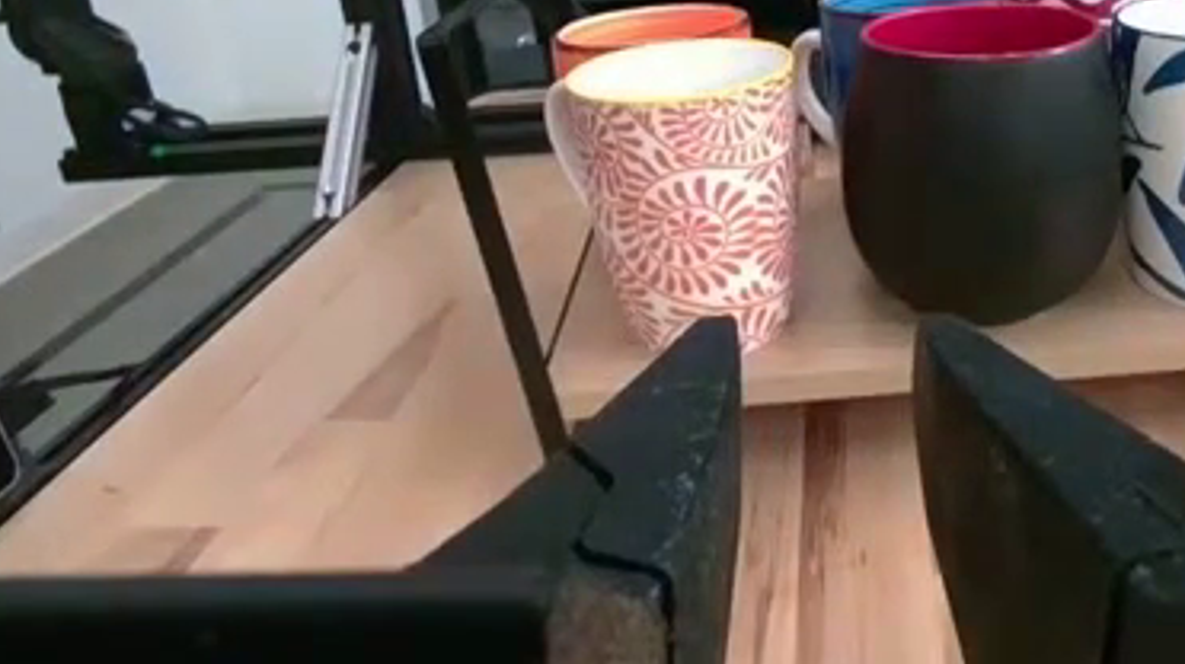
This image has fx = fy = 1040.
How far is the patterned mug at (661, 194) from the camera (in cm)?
37.4
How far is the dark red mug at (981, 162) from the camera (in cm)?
36.7
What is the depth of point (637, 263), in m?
0.369
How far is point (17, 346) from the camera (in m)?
2.434
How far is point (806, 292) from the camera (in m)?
0.431
